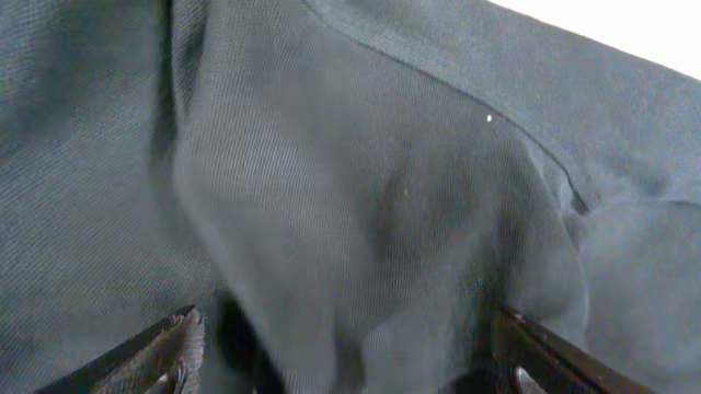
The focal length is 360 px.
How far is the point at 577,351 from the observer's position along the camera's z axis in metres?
0.068

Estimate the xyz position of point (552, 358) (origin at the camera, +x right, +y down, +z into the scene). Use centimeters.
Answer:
(3.9, 3.1, 6.8)

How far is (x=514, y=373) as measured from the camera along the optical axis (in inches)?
3.32

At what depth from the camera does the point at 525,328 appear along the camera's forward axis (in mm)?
79

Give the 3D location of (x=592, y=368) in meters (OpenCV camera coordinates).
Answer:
(0.043, 0.030, 0.062)

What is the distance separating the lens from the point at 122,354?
67mm

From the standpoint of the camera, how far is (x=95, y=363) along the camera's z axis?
63 millimetres

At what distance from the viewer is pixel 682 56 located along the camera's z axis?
0.177 metres

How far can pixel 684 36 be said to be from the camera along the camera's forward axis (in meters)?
0.175

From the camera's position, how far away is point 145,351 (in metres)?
0.069

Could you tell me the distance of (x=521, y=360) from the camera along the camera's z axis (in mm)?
80

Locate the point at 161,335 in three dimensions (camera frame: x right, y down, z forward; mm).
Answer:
(-40, 29, 75)
